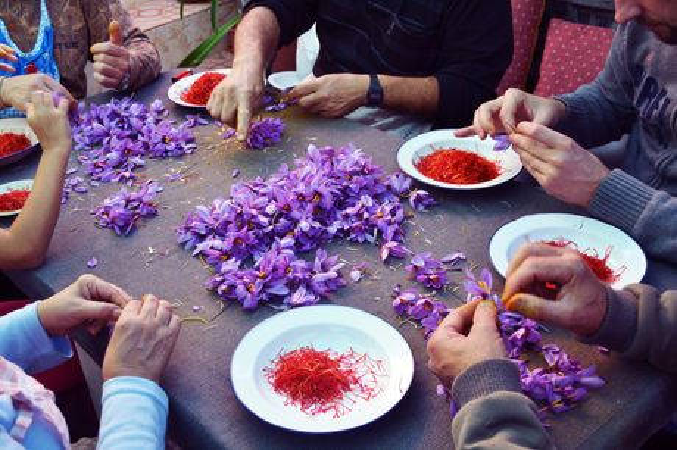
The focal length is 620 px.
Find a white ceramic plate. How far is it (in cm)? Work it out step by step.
Pixel: (321, 338)
Edges: (231, 371), (411, 355)
Apparent span = √((411 - 231)² + (371 - 355)²) = 181 px
True span ≈ 23.0 cm
Depth = focal length × true span / apparent span = 620 × 23.0 / 181 = 78.8 cm
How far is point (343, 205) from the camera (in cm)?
101.8
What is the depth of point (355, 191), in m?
1.021
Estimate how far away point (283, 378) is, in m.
0.766
